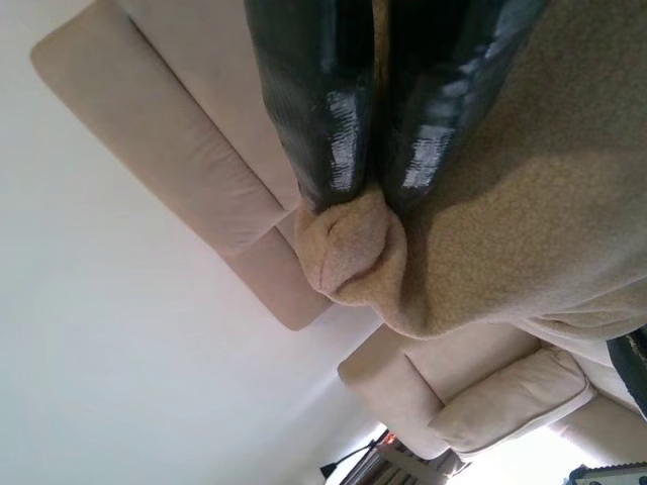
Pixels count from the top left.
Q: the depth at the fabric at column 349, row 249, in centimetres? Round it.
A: About 8 centimetres
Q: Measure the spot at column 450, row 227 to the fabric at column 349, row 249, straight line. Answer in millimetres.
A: About 28 millimetres
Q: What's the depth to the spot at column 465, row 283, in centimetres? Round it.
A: About 9 centimetres
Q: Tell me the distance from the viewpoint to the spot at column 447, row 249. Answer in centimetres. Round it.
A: About 9 centimetres
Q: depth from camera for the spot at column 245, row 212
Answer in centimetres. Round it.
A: About 98 centimetres
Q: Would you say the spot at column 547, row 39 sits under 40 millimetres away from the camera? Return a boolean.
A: False
